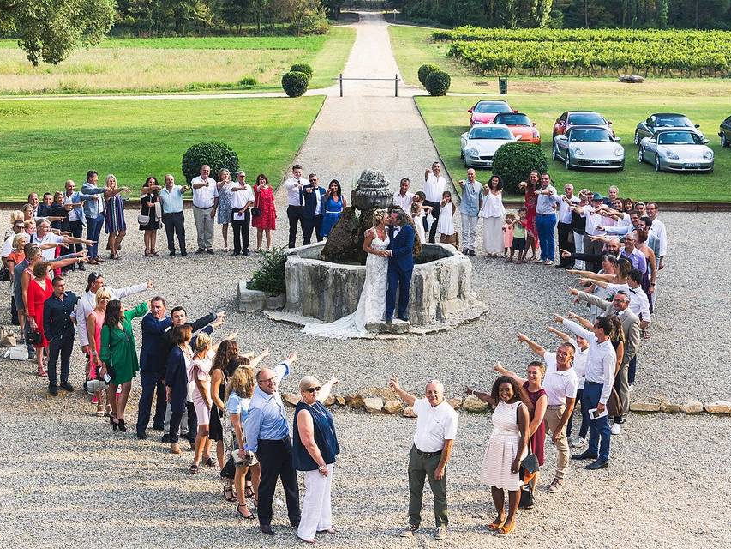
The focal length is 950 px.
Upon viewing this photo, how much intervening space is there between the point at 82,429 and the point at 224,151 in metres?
13.3

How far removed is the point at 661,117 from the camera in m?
32.3

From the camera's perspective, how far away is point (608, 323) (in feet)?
31.9

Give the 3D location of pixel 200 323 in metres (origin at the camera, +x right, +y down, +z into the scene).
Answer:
(-1.86, 0.56, 10.67)

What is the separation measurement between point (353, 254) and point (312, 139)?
1898 cm

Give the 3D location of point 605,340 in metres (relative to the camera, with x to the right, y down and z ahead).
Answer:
(2.44, 0.68, 9.67)

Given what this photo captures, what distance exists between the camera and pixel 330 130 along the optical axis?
3593cm

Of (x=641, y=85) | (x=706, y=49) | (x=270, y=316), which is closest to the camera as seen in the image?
(x=270, y=316)

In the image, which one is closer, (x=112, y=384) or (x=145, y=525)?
(x=145, y=525)

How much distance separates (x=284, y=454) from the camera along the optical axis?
838cm

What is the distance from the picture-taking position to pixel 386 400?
11.5 meters

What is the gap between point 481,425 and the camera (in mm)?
10965

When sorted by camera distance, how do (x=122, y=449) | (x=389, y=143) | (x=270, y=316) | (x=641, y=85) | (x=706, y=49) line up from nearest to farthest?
(x=122, y=449)
(x=270, y=316)
(x=389, y=143)
(x=641, y=85)
(x=706, y=49)

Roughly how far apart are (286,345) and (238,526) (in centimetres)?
517

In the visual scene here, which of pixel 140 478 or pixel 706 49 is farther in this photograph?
pixel 706 49

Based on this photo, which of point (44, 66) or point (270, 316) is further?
point (44, 66)

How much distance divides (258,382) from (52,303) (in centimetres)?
440

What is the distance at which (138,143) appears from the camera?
32.0 m

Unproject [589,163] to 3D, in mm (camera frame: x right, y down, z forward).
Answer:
(6474, -3212, 27525)

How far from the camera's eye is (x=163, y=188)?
18.2 meters

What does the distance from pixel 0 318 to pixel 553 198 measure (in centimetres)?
982

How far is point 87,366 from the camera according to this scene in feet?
37.3

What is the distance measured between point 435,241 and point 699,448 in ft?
30.3
